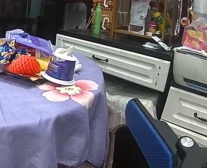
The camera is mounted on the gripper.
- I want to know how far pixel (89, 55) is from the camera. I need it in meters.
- Approx. 1.143 m.
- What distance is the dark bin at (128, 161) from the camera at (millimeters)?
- Approx. 711 mm.
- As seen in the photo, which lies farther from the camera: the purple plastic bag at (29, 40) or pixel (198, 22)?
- Pixel (198, 22).
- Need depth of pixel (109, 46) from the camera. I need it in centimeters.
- Approx. 105.1 cm.
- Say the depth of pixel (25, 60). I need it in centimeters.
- Approx. 44.6 cm.
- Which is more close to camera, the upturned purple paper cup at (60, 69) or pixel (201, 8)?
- The upturned purple paper cup at (60, 69).
